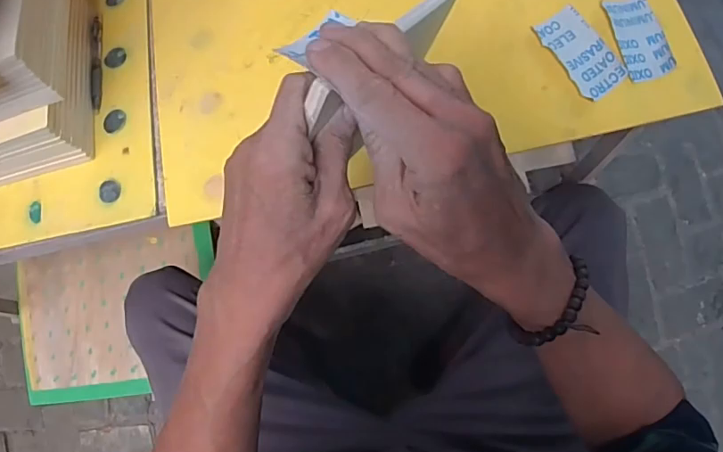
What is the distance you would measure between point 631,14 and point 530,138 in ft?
0.662

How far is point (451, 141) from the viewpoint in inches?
9.39

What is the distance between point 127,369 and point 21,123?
20.02 inches

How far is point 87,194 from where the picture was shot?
0.518 meters

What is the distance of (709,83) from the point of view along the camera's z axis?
1.616 ft

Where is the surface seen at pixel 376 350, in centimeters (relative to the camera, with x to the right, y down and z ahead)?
(3.0, 23.3, 101.1)

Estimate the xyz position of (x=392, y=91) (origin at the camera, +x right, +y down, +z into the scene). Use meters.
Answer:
(0.016, -0.064, 0.255)

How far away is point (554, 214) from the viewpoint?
0.575 metres

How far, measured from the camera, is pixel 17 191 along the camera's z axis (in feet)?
1.725

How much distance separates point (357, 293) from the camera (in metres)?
1.068

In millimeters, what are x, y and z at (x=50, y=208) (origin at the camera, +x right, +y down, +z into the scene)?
(-331, -15, 519)

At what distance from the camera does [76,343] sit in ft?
2.726

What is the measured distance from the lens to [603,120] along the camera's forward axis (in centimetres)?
49.5

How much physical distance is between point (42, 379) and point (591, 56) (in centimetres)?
95.6

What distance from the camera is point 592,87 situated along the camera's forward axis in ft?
1.649

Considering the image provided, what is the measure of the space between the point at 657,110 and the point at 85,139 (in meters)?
0.593
